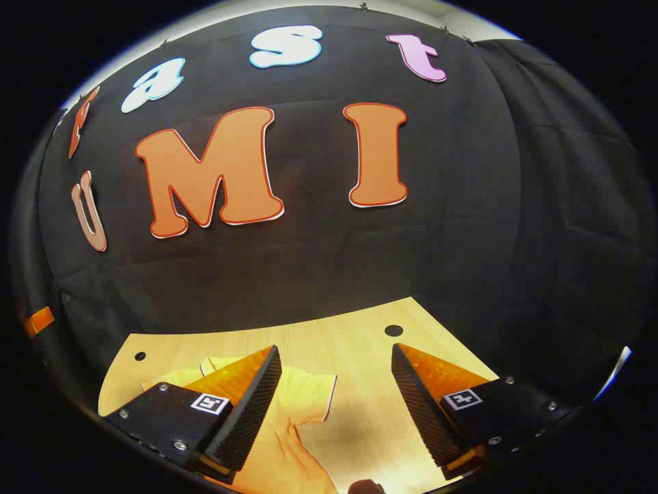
The range from the camera to the shirt seen at [294, 412] is 318 mm.
Seen from the camera, point [209, 141] lies at a depth of 386 mm.
Along the camera's viewing axis, point [508, 243] is 483 mm out.
Ranking point [443, 260] and point [215, 300] by depth, the farther comes out as point [443, 260].
The estimated depth of point [378, 352] from the camera is 477 mm.
From the look of it, point [456, 237] is 627 mm from the camera.
